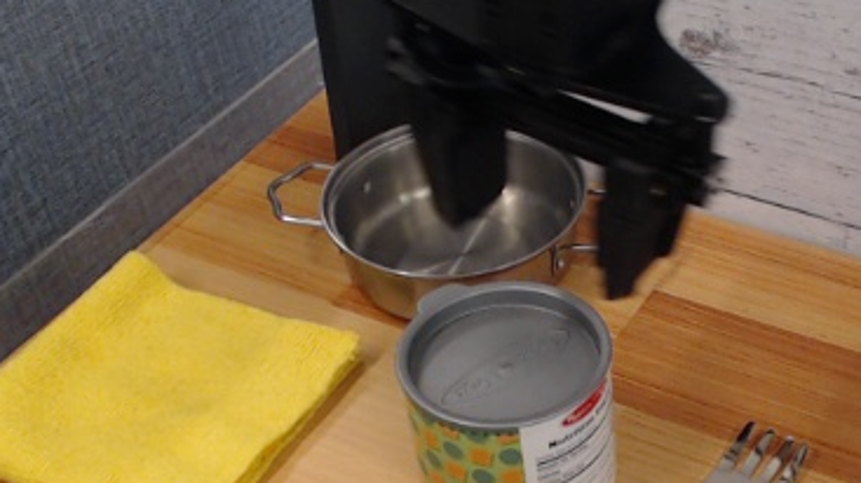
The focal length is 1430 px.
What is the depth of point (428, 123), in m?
0.384
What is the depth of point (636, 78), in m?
0.351
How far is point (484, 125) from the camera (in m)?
0.400
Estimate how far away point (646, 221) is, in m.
0.364
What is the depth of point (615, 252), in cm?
37.8
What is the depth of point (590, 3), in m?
0.340
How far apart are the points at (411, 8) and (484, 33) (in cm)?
2.7
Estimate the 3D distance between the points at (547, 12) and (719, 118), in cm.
4.8
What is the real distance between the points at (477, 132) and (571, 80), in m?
0.056
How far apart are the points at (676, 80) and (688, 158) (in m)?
0.019
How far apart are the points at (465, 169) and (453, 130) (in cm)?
1.7
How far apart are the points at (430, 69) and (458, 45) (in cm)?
1.0
